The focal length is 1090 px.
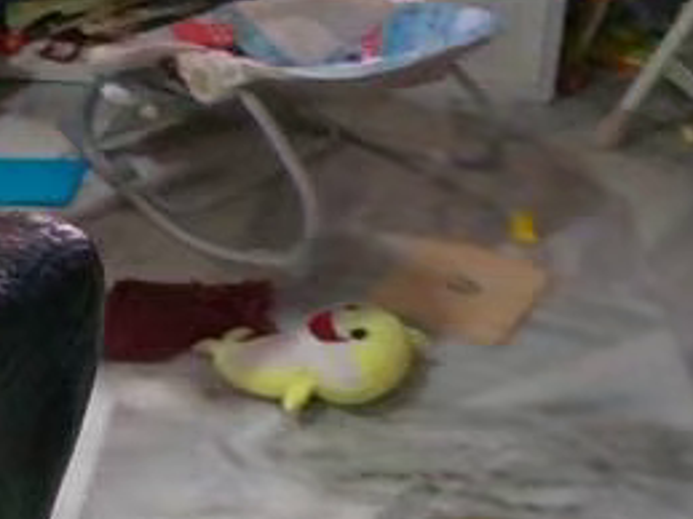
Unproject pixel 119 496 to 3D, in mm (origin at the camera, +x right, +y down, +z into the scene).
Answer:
(-248, 257, 1206)

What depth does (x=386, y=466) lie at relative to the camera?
125.1 centimetres

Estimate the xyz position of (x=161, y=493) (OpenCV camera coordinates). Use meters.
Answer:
(-0.202, 0.255, 1.211)

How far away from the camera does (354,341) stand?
1308 millimetres

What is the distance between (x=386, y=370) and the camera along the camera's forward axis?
4.273 ft

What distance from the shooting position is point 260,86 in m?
1.457

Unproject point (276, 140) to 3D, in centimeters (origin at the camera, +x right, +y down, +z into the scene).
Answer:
(-9.1, -15.7, 142.5)

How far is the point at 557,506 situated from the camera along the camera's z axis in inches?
47.34

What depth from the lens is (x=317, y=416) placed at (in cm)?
131.7

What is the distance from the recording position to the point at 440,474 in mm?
1241

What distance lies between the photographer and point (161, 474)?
123.4 centimetres

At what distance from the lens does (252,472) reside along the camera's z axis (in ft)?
4.066
